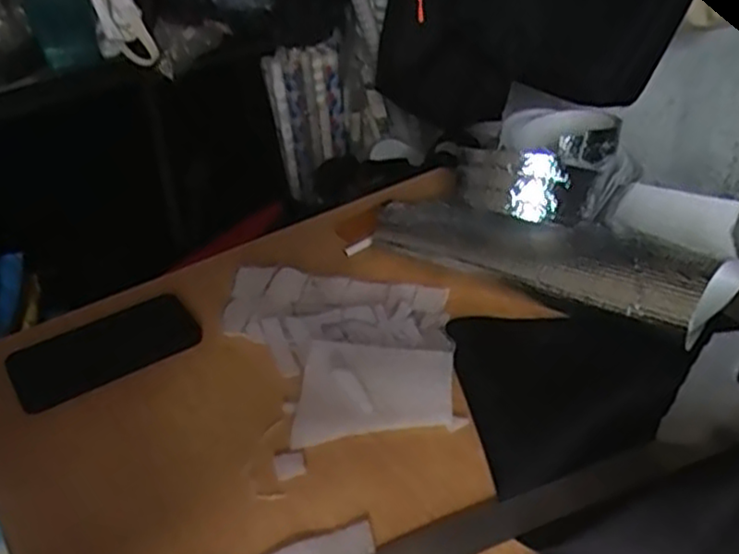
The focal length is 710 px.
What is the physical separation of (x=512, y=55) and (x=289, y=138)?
0.702 meters

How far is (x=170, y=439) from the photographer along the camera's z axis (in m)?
0.531

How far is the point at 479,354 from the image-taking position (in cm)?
58.5

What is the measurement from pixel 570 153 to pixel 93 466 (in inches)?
18.75

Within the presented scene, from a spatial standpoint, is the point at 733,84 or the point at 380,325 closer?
the point at 380,325

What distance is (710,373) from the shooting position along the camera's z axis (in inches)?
21.30

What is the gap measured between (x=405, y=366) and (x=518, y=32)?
28.06 inches

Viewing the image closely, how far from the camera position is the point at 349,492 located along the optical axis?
0.500m

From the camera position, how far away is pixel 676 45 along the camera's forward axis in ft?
3.772

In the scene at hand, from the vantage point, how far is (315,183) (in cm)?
172.6

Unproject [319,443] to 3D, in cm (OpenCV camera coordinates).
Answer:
(-3.7, 12.3, 52.5)

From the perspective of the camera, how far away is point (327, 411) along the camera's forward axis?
53.9 centimetres

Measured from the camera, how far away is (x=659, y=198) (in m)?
0.729

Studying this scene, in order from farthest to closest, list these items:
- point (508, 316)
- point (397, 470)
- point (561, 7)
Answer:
point (561, 7)
point (508, 316)
point (397, 470)

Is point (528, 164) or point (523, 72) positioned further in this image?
point (523, 72)

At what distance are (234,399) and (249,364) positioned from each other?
0.039 m

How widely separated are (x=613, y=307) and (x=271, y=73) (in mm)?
1166

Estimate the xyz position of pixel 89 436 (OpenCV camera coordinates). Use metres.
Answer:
(-0.215, 0.122, 0.542)

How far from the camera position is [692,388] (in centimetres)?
53.6

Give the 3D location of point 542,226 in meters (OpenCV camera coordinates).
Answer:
(0.158, -0.046, 0.655)

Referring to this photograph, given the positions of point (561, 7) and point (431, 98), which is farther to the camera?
point (431, 98)

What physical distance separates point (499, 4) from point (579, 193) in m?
0.539

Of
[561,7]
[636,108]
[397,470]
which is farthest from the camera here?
[636,108]
